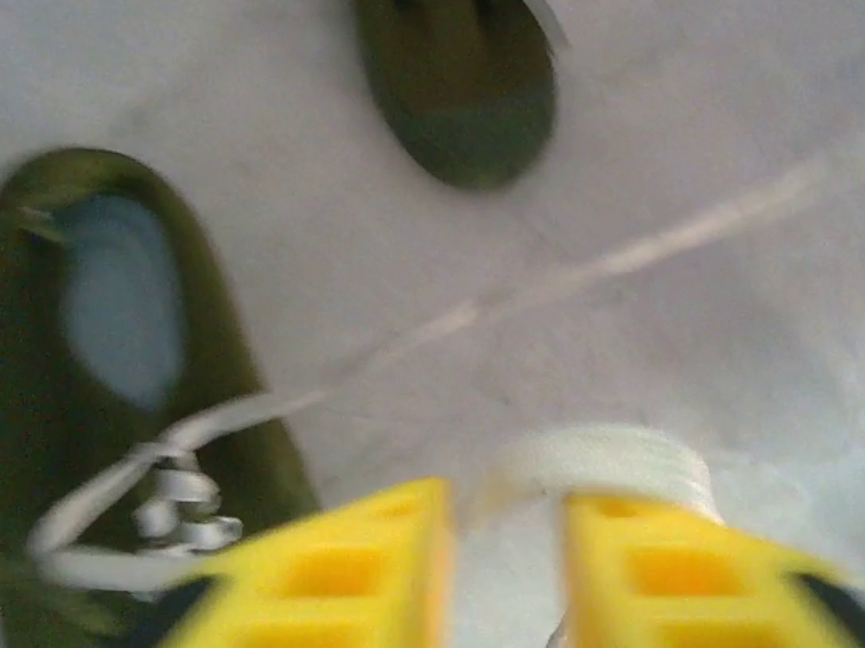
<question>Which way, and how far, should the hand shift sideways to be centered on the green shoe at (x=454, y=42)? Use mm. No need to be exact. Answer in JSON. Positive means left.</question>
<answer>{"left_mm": 22}</answer>
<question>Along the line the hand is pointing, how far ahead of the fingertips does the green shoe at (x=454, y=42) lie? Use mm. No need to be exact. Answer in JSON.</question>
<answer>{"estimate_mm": 254}</answer>
